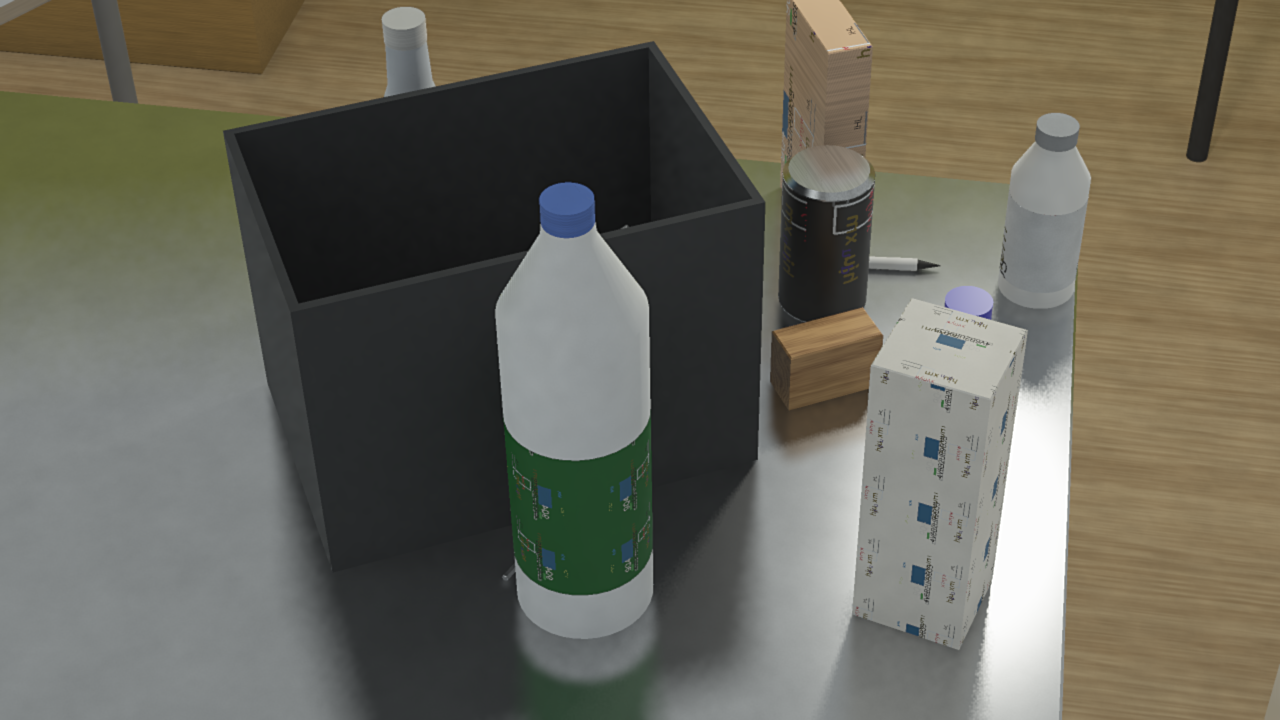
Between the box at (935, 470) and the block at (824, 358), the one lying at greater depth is the block.
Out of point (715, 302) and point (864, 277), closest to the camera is point (715, 302).
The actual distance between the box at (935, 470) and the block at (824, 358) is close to 25 centimeters.
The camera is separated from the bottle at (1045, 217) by 149 centimeters.
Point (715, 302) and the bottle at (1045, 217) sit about 30 centimeters from each other.
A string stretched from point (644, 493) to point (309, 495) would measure 26 centimeters.
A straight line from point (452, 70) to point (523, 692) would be 179 centimeters long.
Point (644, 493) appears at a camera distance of 126 centimeters.
